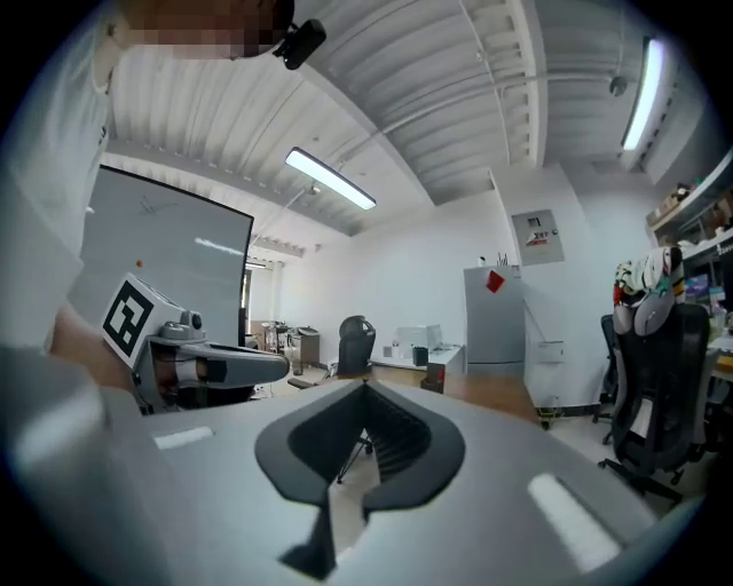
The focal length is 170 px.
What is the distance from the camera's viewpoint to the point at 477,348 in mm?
1329

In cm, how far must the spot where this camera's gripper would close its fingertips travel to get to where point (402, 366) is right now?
118.8

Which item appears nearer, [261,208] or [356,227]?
[261,208]

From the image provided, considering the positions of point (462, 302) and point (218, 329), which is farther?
point (462, 302)

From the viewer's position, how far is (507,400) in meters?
0.53

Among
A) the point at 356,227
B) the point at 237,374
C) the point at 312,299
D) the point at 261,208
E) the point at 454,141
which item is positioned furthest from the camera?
the point at 312,299

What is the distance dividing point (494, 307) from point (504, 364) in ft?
1.67

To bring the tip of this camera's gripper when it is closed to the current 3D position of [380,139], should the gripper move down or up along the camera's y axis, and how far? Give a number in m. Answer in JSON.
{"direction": "up", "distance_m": 1.542}

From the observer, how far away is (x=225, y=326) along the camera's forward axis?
77.4 centimetres

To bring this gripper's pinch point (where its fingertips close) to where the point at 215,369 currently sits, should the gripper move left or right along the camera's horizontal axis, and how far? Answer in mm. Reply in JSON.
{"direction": "left", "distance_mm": 129}

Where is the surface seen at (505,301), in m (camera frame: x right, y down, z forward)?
(1.180, 0.070, 1.267)

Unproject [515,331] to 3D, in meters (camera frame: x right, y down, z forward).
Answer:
(1.254, 0.324, 1.198)

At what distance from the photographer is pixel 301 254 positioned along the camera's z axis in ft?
14.05

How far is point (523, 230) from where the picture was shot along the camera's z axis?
1454 mm

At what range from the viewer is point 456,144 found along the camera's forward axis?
1.49m

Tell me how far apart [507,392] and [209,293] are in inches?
60.20

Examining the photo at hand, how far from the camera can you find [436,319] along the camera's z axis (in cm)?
215.3

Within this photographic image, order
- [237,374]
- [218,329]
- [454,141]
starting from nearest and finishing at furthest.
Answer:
1. [237,374]
2. [218,329]
3. [454,141]

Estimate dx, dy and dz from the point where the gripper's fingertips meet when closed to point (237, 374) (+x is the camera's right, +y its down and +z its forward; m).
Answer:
(-0.114, 0.022, 0.021)

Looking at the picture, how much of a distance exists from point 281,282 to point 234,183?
3.41 meters

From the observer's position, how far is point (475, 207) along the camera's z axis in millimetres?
1965

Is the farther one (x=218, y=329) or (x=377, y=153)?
(x=377, y=153)

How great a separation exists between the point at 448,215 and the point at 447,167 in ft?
2.15

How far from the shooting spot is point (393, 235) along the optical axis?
2.72 metres

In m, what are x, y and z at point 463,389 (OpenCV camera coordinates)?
(0.452, 0.462, 0.707)

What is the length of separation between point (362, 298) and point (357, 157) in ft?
6.80

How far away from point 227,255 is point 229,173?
1.90m
